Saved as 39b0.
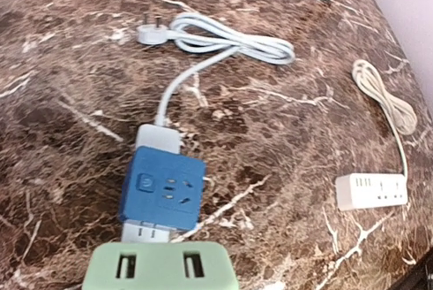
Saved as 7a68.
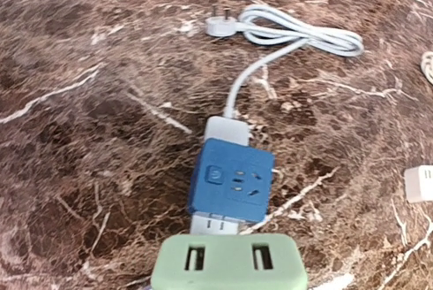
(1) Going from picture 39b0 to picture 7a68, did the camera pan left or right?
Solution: left
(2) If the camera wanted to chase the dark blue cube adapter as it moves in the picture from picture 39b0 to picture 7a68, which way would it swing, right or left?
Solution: right
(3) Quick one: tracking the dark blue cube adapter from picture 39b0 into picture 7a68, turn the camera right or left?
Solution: right
